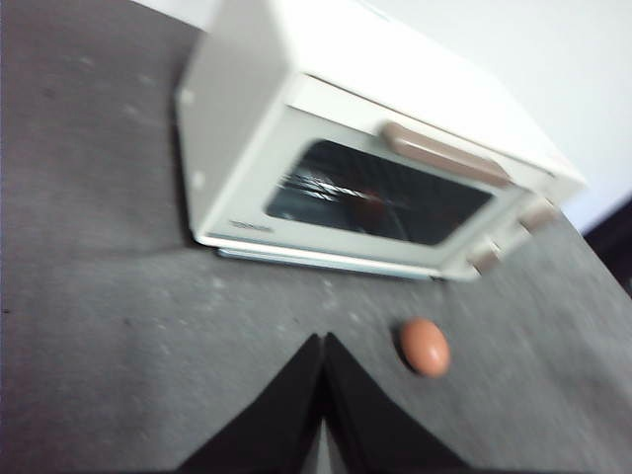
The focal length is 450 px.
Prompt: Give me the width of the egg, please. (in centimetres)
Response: 4.7 centimeters

